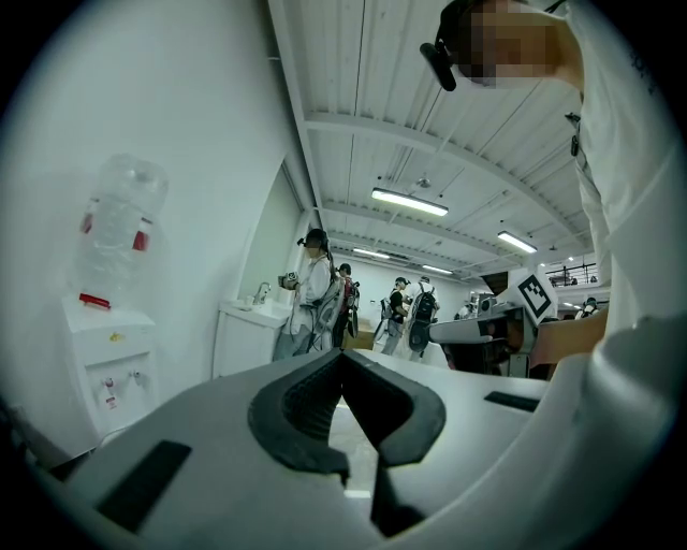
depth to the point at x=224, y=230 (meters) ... 1.03
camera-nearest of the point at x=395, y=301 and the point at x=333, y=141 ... point at x=333, y=141
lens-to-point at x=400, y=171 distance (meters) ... 2.06
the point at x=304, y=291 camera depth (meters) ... 1.24
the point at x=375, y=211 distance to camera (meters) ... 3.34
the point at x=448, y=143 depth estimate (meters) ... 1.31
